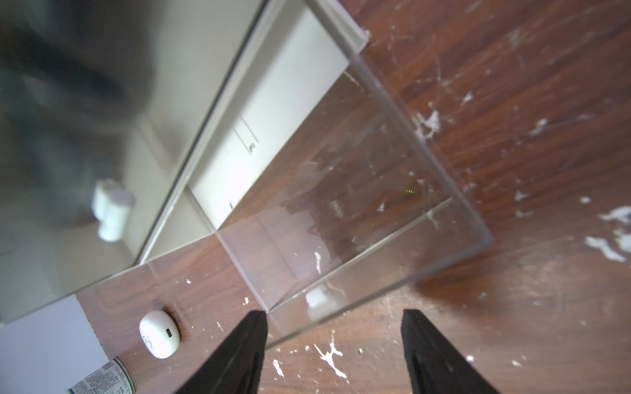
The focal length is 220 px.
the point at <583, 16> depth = 6.5cm
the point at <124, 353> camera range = 35.6cm
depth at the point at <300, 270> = 13.9cm
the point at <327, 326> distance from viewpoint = 13.9cm
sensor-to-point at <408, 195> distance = 9.9cm
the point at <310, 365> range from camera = 15.4cm
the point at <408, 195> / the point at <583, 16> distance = 7.2cm
